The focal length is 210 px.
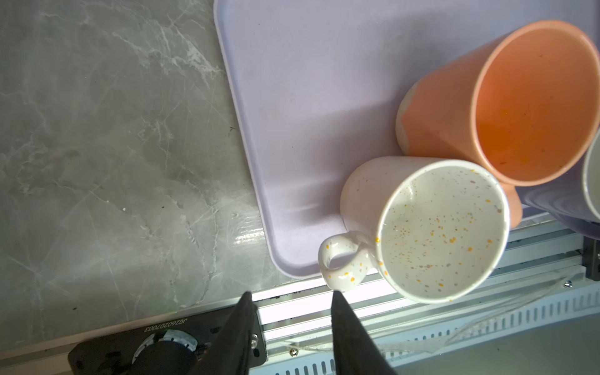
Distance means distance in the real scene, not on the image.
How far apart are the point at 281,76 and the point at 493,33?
217mm

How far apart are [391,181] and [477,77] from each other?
0.072 m

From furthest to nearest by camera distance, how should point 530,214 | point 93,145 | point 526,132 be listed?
1. point 530,214
2. point 93,145
3. point 526,132

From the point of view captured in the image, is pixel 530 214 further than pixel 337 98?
Yes

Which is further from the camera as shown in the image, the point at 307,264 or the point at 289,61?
the point at 307,264

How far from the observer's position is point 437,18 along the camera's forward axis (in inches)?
7.99

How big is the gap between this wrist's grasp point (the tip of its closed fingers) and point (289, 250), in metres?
0.131

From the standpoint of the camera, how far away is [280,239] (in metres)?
0.222

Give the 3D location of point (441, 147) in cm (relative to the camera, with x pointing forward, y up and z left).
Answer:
(14.9, 2.4, -10.5)

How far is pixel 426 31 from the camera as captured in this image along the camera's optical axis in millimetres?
204

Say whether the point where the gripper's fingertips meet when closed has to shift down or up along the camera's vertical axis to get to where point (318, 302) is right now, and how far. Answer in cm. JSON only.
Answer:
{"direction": "down", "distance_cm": 7.8}

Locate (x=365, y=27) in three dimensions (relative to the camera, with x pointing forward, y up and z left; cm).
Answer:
(19.8, 13.8, -6.8)

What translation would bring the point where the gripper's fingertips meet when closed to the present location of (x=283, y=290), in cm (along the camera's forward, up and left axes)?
(14.1, -6.1, 1.1)

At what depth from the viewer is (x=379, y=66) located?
0.672ft

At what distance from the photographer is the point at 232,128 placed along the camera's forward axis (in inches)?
8.04

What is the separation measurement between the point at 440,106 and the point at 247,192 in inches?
6.87

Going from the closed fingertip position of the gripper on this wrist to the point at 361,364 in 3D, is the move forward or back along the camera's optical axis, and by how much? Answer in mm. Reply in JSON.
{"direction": "back", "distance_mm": 36}

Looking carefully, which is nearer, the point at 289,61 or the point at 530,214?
the point at 289,61

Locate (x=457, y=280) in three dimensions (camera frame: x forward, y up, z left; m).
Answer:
(0.147, -0.063, -0.114)

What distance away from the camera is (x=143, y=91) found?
0.632 ft

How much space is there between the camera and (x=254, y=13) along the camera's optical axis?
0.188 meters

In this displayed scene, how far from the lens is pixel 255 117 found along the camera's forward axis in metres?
0.202

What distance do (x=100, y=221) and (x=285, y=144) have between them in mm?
196

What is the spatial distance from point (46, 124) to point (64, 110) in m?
0.021

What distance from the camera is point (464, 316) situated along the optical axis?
0.860 ft

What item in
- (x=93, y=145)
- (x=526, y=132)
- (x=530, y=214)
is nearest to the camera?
(x=526, y=132)

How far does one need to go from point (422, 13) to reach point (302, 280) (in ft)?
0.922
